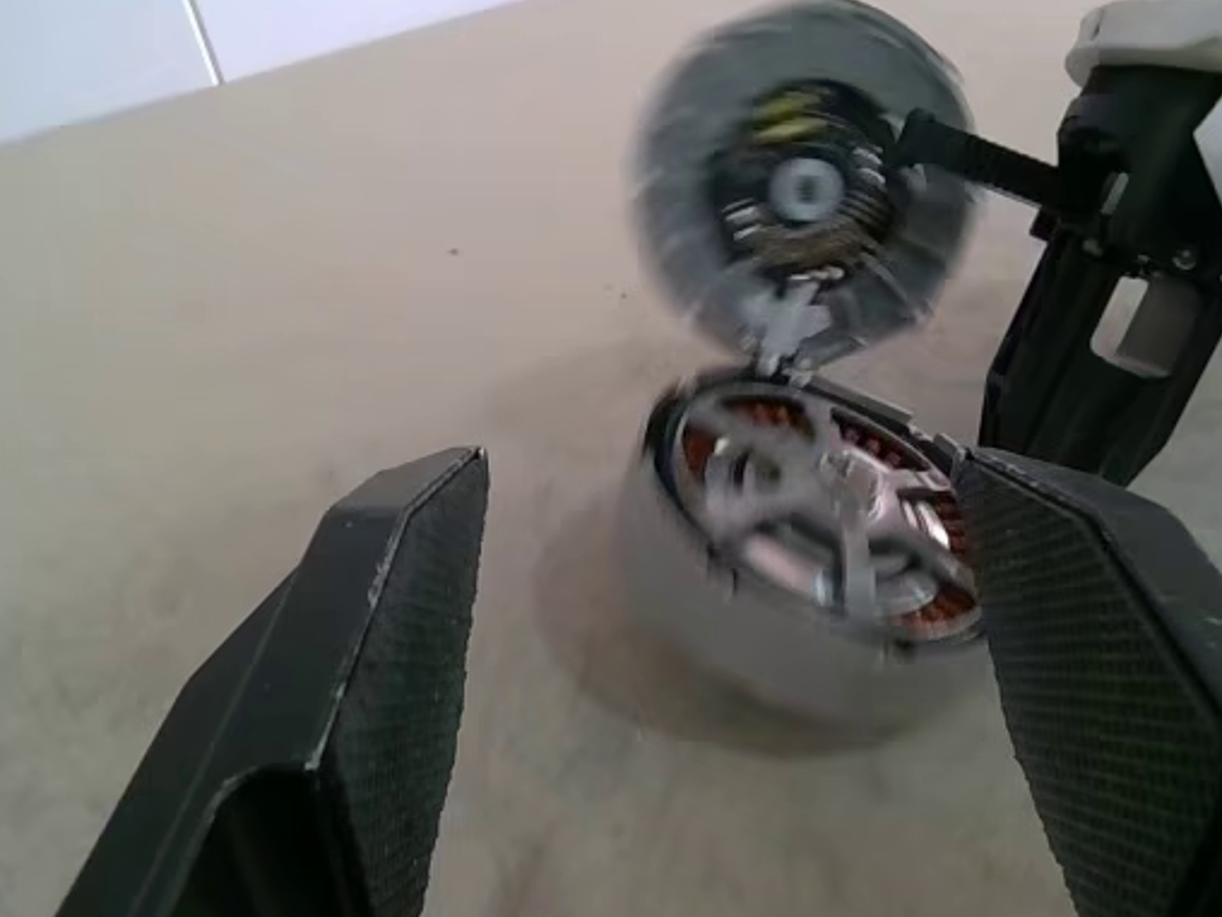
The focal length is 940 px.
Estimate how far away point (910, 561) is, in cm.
18.8
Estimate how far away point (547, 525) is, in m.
0.238
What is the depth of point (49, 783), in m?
0.196
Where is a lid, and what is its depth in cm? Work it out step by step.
Pixel: (790, 239)
Edges: (645, 250), (965, 112)
Apparent size = √((965 - 645)² + (250 - 112)²) = 348 px
Real size ≈ 7.5 cm
Depth = focal length × real size / apparent size = 940 × 7.5 / 348 = 20.3 cm
